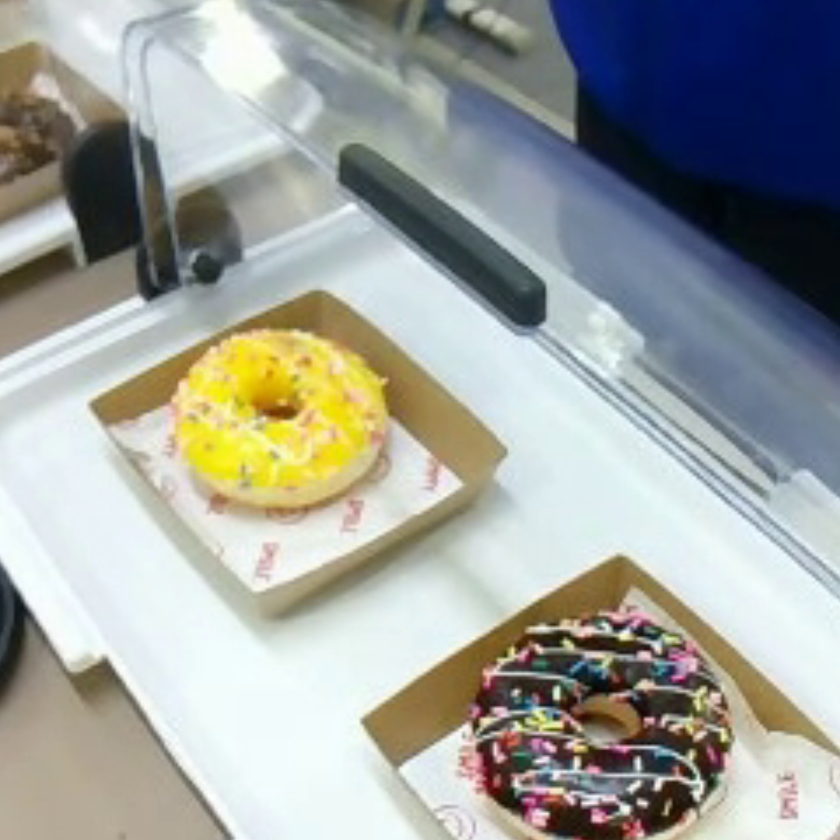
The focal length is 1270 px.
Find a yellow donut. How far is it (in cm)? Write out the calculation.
Position in the image: (285, 414)
Endpoints: (176, 418), (386, 418)
Size in pixels = 386 - 176 = 210 px
True size: about 9.2 cm
Depth = focal length * true size / size in pixels = 1270 * 9.2 / 210 = 55.6 cm
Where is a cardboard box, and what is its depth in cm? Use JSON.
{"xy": [425, 407], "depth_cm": 56.4}
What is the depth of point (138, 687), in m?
0.48
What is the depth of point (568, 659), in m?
0.45
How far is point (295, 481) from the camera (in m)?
0.53
